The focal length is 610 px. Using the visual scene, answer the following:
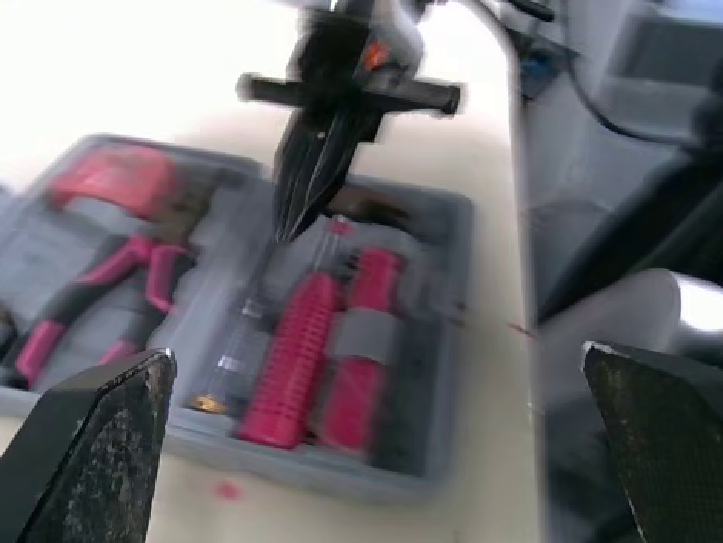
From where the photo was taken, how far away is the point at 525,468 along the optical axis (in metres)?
0.236

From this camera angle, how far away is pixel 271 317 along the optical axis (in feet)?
0.896

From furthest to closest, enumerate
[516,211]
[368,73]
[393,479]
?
[516,211] → [368,73] → [393,479]

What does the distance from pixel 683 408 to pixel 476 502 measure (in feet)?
0.521

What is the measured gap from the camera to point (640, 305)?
51.8 centimetres

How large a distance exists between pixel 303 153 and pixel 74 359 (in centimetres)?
13.7

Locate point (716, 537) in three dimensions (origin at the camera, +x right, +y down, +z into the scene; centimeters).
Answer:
(4.2, 3.1, 7.1)

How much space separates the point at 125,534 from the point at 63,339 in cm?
19.2

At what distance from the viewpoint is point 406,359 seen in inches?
10.39

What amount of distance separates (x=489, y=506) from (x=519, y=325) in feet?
0.336

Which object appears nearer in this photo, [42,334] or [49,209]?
[42,334]

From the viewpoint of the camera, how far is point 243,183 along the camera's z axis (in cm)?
34.3

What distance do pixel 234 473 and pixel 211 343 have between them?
57 millimetres

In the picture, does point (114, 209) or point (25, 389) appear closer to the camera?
point (25, 389)

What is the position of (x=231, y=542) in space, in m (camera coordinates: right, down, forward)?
(-0.044, 0.093, 0.198)

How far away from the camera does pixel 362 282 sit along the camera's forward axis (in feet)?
0.949

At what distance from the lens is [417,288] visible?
298 millimetres

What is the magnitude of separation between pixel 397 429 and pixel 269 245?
118 mm

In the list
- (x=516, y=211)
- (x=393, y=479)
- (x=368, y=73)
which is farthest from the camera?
(x=516, y=211)

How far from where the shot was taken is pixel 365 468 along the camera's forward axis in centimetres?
21.2

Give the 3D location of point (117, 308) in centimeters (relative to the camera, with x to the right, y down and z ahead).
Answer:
(-10.7, 1.7, 26.1)

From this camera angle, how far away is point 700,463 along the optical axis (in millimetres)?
74

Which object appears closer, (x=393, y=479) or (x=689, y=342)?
(x=393, y=479)
